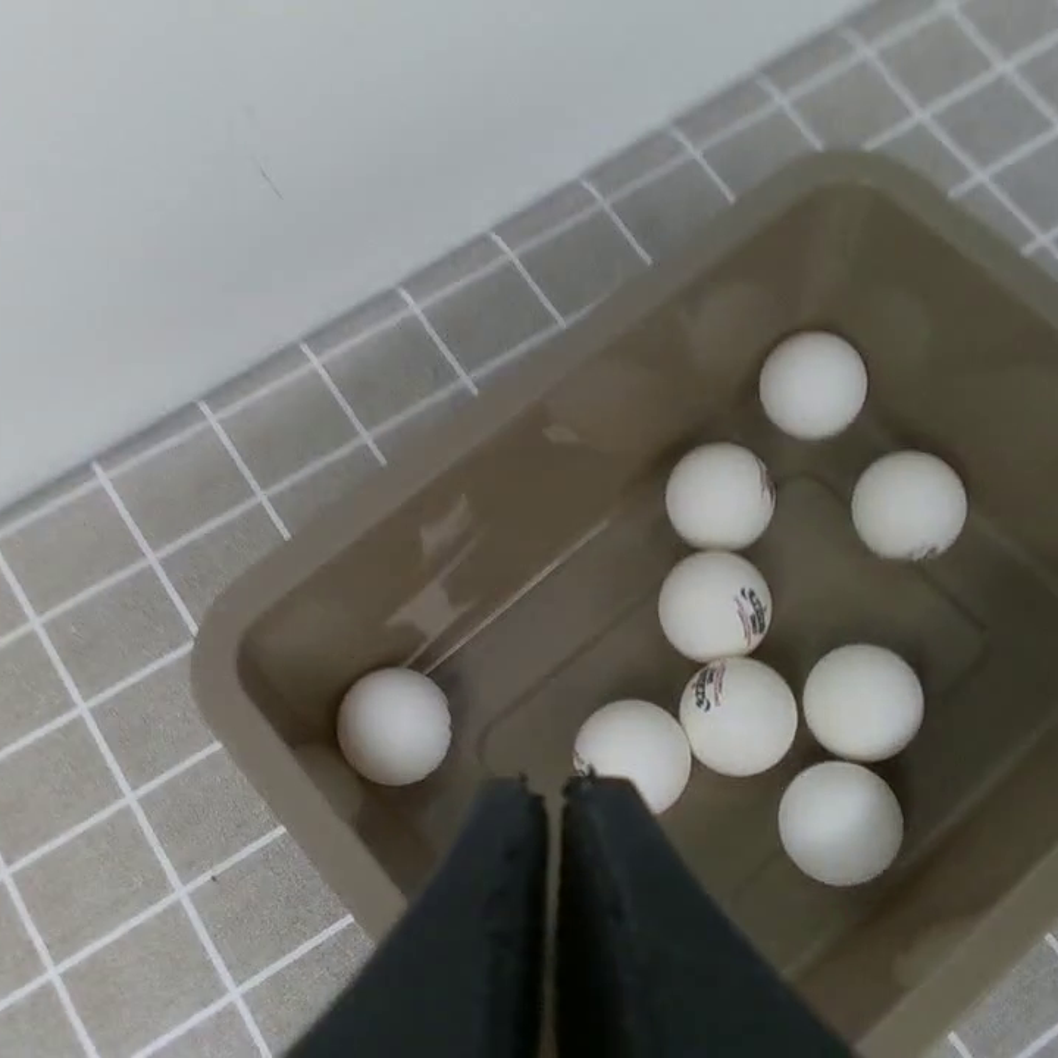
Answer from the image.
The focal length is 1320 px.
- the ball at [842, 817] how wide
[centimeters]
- 3.9 centimetres
